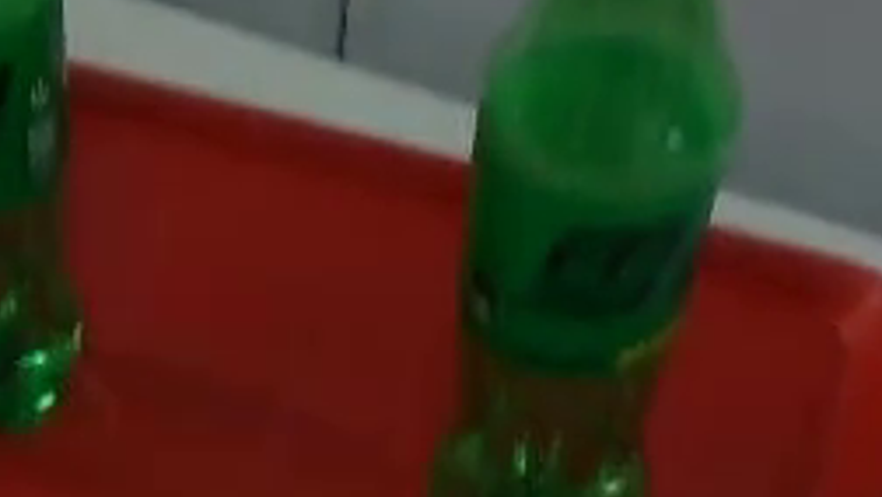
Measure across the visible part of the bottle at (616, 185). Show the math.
Real size ≈ 5.7 cm
Opposite edges: (475, 151), (710, 209)
Size in pixels = √((710 − 475)² + (209 − 151)²) = 242 px
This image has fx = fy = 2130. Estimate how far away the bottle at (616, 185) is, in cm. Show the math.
Depth = focal length × real size / size in pixels = 2130 × 5.7 / 242 = 50.2 cm
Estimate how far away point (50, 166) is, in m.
0.593
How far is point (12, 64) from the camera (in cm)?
55.3
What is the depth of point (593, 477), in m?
0.583
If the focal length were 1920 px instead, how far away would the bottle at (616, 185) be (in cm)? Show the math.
Depth = focal length × real size / size in pixels = 1920 × 5.7 / 242 = 45.2 cm
